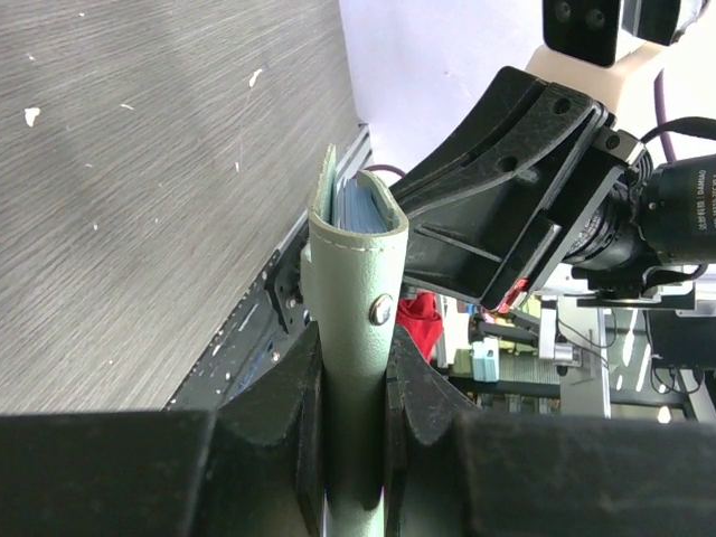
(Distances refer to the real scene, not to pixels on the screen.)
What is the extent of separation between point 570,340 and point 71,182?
0.948 metres

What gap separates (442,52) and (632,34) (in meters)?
0.507

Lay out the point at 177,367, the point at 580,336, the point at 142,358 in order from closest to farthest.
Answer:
1. the point at 142,358
2. the point at 177,367
3. the point at 580,336

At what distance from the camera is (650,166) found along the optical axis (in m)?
0.254

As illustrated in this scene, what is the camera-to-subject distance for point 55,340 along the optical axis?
0.797ft

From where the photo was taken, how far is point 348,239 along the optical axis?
0.298 feet

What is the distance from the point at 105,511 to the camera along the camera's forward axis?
30 millimetres

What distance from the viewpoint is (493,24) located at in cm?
62.9

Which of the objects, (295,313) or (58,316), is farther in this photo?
(295,313)

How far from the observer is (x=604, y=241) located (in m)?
0.255

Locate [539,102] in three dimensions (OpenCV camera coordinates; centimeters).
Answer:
(7.7, -7.0, 20.3)

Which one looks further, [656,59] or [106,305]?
[106,305]

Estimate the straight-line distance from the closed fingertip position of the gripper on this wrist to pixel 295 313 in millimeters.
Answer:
358

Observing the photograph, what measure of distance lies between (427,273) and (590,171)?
0.272ft

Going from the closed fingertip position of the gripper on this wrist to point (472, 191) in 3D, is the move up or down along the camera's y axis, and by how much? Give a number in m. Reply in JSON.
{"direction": "up", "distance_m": 0.050}

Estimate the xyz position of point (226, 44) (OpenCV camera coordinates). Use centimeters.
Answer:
(-10.5, -18.0, 38.7)

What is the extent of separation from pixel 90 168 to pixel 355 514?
234 mm

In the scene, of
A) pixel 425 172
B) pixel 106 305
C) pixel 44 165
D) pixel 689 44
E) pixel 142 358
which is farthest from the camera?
pixel 689 44

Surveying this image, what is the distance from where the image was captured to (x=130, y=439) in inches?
1.32

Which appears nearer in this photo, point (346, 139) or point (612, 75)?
point (612, 75)

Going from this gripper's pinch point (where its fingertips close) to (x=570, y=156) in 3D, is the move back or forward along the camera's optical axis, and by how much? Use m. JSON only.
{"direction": "forward", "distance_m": 0.053}

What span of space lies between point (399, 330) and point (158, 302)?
234 millimetres

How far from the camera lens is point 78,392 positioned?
257 millimetres

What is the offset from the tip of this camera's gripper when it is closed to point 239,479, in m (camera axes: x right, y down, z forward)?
(-0.010, 0.003, -0.101)

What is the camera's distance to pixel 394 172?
2.634 feet

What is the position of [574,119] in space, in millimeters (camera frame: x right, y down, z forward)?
(87, -60, 192)

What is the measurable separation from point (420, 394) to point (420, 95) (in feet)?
2.248
